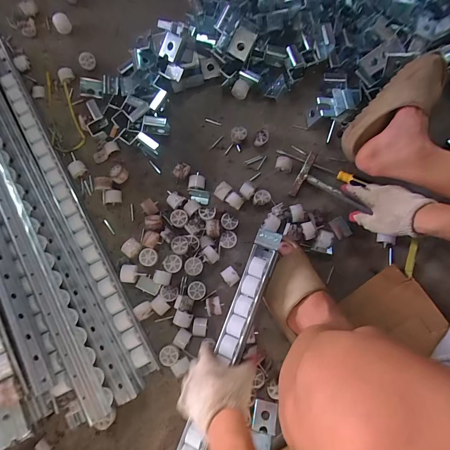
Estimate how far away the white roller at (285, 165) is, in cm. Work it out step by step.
Edge pixels: (275, 162), (292, 166)
Real span ≈ 3.7 cm
Span in the image = sqrt((292 - 275)^2 + (166 - 162)^2) = 17 px
Focal length ≈ 310 px
Distance = focal length * real span / span in the image = 310 * 3.7 / 17 = 67.5 cm
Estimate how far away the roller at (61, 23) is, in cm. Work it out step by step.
Edge pixels: (56, 12), (68, 34)
Real span ≈ 5.8 cm
Span in the image = sqrt((68 - 56)^2 + (34 - 12)^2) = 25 px
Distance = focal length * real span / span in the image = 310 * 5.8 / 25 = 71.9 cm
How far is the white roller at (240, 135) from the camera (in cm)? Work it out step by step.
Edge pixels: (238, 126), (238, 143)
Real span ≈ 3.8 cm
Span in the image = 143 - 126 = 17 px
Distance = focal length * real span / span in the image = 310 * 3.8 / 17 = 69.3 cm
